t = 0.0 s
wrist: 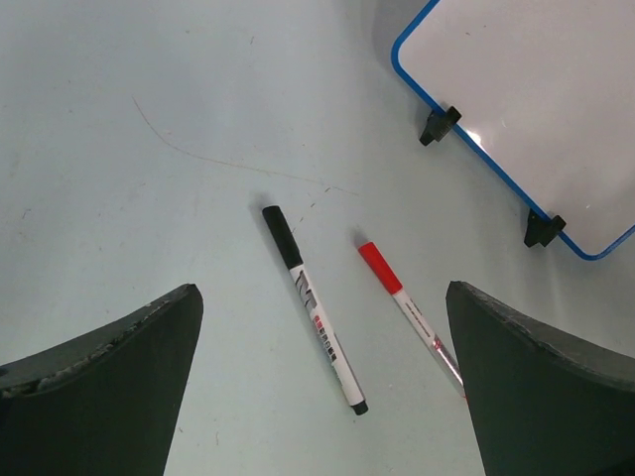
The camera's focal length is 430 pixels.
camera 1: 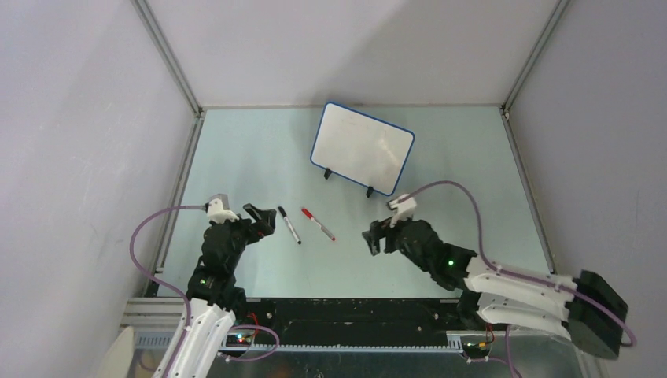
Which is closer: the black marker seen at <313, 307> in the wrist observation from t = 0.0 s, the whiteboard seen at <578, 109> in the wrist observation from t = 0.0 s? the black marker
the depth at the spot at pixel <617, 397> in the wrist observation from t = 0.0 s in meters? about 0.061 meters
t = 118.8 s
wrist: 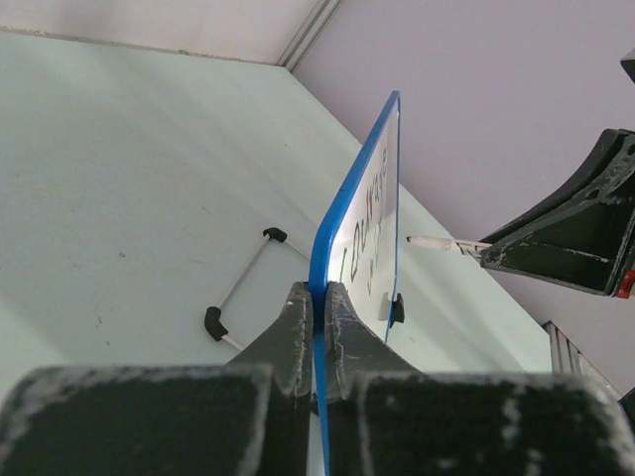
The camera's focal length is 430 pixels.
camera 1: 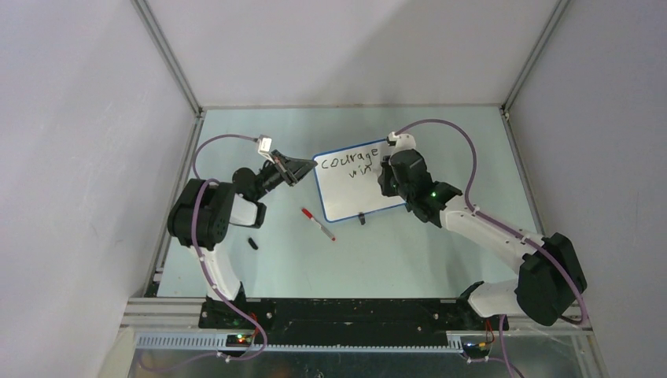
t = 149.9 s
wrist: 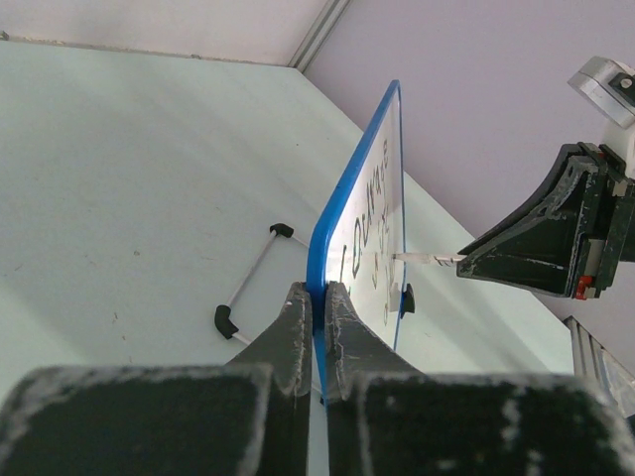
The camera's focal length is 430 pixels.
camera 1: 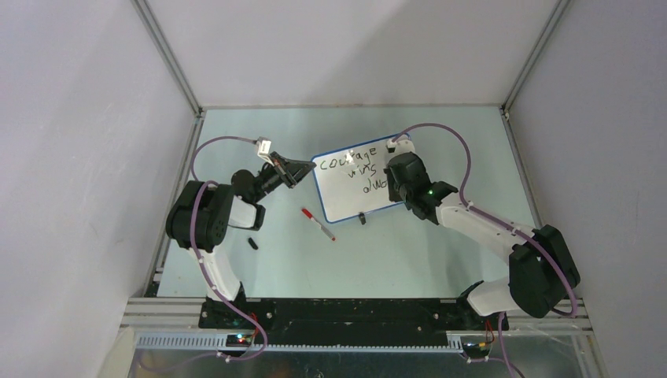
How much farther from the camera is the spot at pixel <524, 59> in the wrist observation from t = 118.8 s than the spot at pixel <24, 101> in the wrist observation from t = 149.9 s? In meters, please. 0.337 meters
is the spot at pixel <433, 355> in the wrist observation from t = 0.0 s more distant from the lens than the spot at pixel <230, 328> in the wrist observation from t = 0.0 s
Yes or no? yes
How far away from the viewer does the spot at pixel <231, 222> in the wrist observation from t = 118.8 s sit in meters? about 0.419 meters
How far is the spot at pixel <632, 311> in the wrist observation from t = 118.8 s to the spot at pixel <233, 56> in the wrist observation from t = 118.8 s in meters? about 0.831 meters
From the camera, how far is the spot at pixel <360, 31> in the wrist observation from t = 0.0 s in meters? about 0.388 meters
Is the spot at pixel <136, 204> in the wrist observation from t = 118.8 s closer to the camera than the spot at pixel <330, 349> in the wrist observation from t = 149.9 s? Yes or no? no
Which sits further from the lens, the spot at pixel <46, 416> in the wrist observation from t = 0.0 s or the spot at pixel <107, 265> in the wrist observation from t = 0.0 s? the spot at pixel <107, 265> in the wrist observation from t = 0.0 s
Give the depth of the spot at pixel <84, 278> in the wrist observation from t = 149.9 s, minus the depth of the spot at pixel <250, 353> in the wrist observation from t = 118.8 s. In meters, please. 0.192 meters
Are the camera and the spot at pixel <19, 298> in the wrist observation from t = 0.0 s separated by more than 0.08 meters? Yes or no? yes
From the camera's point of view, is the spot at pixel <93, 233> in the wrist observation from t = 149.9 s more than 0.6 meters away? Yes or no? no
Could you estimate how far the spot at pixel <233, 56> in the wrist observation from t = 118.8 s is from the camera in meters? about 0.722 meters
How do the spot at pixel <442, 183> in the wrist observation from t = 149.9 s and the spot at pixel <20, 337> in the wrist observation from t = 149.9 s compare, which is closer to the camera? the spot at pixel <20, 337> in the wrist observation from t = 149.9 s
